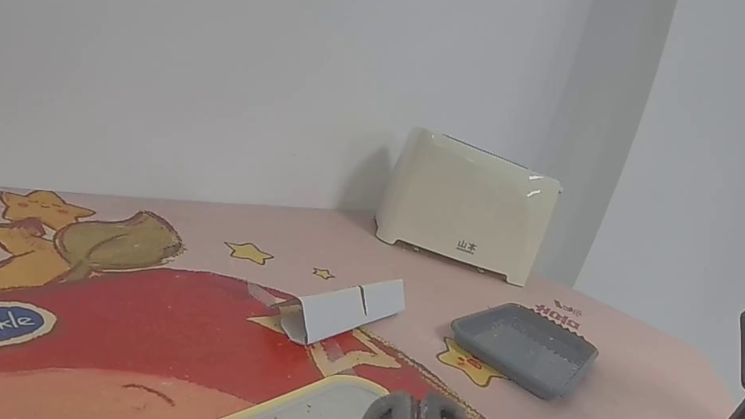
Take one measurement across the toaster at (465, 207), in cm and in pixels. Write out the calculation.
Actual size ≈ 23.5 cm
Endpoints: (390, 179), (543, 236)
Size in pixels = √((543 - 390)² + (236 - 179)²) = 163 px
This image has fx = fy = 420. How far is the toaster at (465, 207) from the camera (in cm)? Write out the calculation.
Distance = focal length · actual size / size in pixels = 420 · 23.5 / 163 = 60.6 cm
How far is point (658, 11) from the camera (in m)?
1.323
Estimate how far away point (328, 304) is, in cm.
26.3
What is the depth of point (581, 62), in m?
1.442
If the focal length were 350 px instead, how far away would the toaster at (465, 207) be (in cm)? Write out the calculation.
Distance = focal length · actual size / size in pixels = 350 · 23.5 / 163 = 50.5 cm
